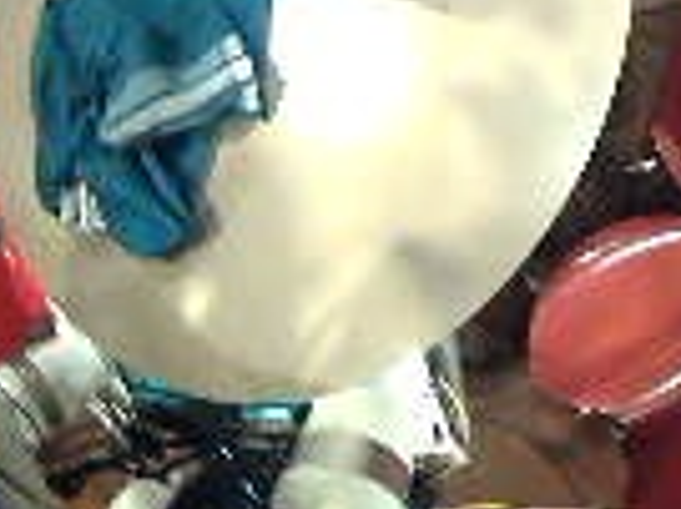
distance camera to the point at (x=229, y=158) ... 35.1 centimeters
camera range to the point at (x=365, y=204) ... 32.3 centimeters
nearer item, the point at (x=395, y=204) vs the point at (x=663, y=289) ... the point at (x=395, y=204)
the point at (x=461, y=199) z distance from camera ... 29.9 centimeters
the point at (x=199, y=98) distance to camera ... 28.6 centimeters
the point at (x=204, y=7) range from camera ... 31.3 centimeters
direct distance the point at (x=204, y=7)–the point at (x=663, y=289) ... 89.5 centimeters
